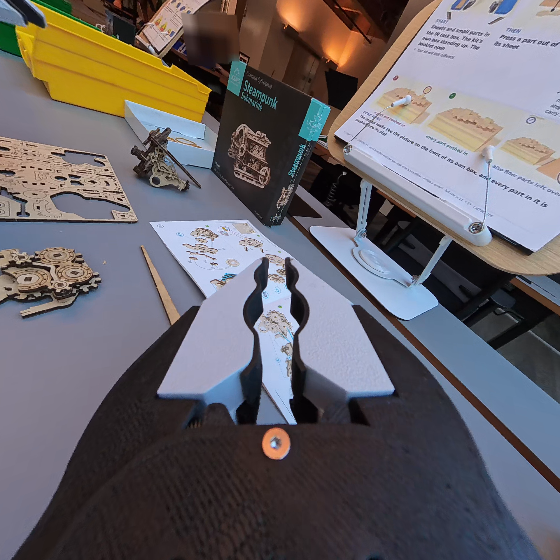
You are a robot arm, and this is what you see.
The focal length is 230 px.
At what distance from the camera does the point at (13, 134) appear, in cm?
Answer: Looks like 28.5 cm.
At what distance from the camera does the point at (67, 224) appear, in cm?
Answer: Looks like 21.5 cm.
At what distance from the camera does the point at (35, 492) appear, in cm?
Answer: Looks like 10.0 cm.
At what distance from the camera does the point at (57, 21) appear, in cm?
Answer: Looks like 46.5 cm.
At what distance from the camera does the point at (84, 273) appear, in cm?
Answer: Looks like 17.2 cm.
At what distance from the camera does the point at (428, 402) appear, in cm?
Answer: Looks like 6.2 cm.
